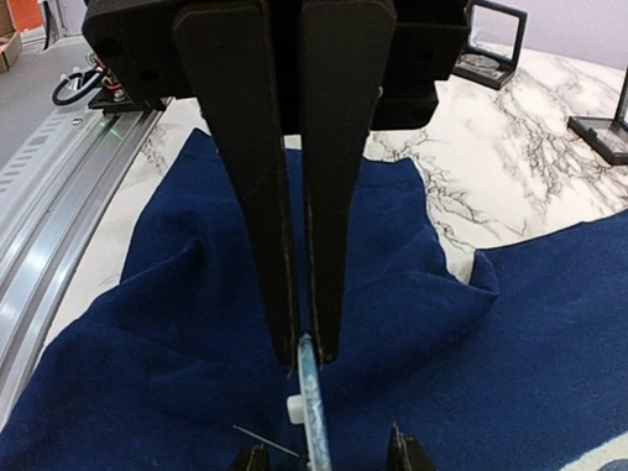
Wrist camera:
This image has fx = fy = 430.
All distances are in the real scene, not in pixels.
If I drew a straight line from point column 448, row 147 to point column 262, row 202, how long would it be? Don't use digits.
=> Twenty-five centimetres.
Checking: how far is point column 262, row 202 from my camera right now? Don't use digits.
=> Eight centimetres.
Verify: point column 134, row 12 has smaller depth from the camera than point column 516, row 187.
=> Yes.
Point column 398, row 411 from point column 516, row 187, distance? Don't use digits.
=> Nineteen centimetres.
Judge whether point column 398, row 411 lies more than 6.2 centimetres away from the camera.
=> Yes.
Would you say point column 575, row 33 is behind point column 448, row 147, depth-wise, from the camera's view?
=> Yes.
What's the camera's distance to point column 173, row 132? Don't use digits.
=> Thirty-one centimetres.
